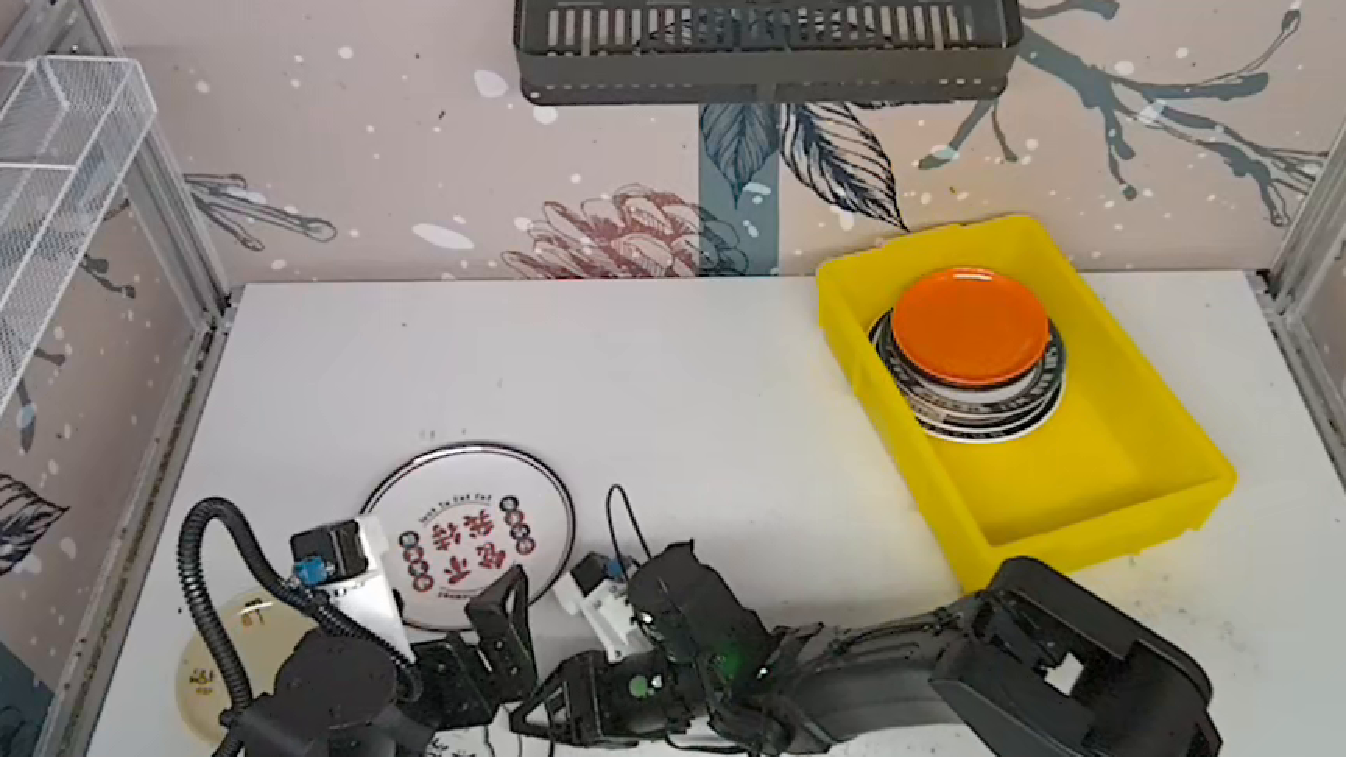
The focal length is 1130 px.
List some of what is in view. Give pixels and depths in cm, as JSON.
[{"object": "orange plate", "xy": [960, 329], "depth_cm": 112.8}, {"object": "black round plate", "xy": [1022, 402], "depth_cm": 108.5}, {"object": "yellow plastic bin", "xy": [1122, 463], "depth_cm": 110.3}]
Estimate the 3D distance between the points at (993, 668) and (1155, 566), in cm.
51.8
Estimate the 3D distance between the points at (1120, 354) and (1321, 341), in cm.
35.2
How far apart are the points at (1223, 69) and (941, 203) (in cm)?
29.8
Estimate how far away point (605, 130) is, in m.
1.154
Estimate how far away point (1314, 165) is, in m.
1.184
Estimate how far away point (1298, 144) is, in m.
1.156
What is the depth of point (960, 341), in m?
1.115
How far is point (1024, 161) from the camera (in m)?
1.193
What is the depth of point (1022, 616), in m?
0.623
